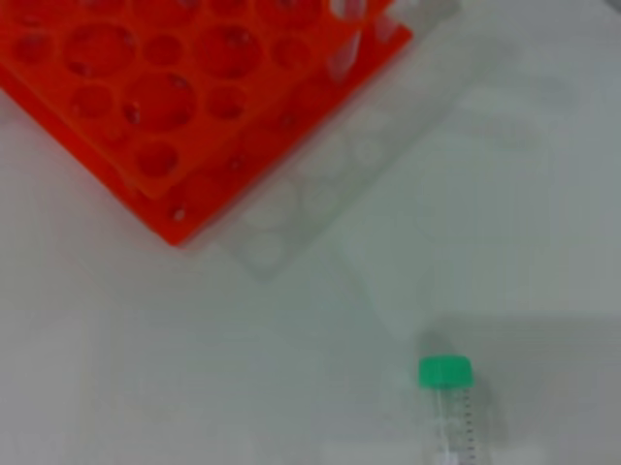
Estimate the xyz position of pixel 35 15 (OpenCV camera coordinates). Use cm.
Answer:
(-12.1, -9.4, 25.4)

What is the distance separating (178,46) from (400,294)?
14.9cm

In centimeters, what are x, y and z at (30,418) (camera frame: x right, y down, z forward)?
(-11.5, 7.4, 23.9)

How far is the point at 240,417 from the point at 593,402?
0.155 meters

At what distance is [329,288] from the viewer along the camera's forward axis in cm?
26.9

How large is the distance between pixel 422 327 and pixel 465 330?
0.065 ft

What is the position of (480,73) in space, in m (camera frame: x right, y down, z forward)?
(0.091, -0.089, 0.328)

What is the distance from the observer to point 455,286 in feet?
0.902

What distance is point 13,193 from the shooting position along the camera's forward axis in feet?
0.908

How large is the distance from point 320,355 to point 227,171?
9.7 centimetres

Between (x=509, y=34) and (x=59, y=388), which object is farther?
(x=509, y=34)

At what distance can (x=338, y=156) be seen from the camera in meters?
0.299

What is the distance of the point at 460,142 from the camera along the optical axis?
30.7 cm

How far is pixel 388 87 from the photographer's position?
31.9cm

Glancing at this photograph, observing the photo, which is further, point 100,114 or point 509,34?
point 509,34

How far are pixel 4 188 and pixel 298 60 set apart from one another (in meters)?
0.149

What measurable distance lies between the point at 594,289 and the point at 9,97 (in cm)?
30.1

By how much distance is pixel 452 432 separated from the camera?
0.251 metres

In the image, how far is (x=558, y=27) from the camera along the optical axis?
0.346 meters

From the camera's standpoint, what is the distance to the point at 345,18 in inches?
10.79
